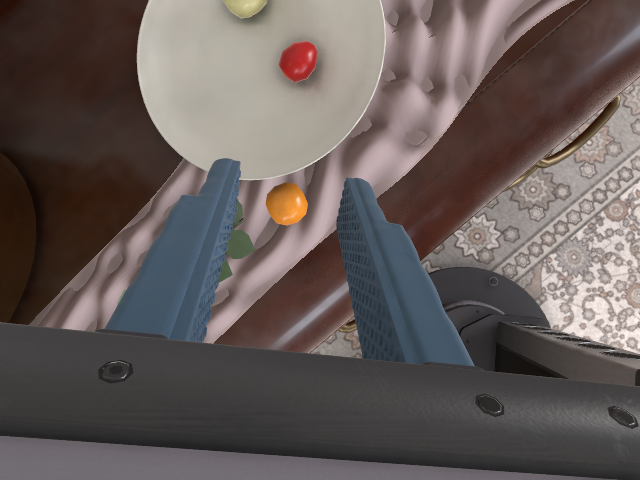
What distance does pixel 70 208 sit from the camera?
422mm

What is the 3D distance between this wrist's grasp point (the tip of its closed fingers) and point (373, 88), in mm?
167

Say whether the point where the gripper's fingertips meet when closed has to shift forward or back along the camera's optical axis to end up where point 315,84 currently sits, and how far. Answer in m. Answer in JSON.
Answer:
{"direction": "forward", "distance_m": 0.155}

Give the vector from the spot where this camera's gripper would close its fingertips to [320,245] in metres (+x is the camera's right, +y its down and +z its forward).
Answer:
(0.013, 0.025, 0.196)

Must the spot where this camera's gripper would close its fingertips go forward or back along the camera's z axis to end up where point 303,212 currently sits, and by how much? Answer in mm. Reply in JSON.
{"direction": "forward", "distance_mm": 165}

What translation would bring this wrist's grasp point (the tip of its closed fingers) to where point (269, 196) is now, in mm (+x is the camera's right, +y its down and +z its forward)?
(-26, -14, 160)

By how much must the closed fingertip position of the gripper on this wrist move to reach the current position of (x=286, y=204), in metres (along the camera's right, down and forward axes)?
(-0.013, -0.007, 0.156)

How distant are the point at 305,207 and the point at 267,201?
30 mm

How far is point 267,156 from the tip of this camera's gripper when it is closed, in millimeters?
167

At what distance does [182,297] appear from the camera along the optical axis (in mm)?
105

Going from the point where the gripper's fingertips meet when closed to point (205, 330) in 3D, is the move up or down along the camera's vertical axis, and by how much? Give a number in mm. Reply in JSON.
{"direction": "down", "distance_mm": 45}

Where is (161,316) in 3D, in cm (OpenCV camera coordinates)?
(-3.3, 1.6, 9.8)

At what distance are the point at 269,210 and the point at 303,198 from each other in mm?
28

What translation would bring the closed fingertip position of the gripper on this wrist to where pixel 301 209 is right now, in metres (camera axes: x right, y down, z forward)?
(-0.001, -0.004, 0.162)

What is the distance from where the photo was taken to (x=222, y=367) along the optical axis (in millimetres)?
74

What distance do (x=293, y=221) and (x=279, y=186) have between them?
0.030 meters

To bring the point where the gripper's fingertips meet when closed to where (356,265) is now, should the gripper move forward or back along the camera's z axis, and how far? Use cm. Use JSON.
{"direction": "back", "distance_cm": 4.7}

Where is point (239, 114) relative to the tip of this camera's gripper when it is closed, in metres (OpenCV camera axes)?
(-0.051, -0.080, 0.169)

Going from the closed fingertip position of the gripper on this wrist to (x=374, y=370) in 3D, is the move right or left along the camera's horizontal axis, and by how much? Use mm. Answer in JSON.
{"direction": "right", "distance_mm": 22}

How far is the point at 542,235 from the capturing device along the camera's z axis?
1329mm
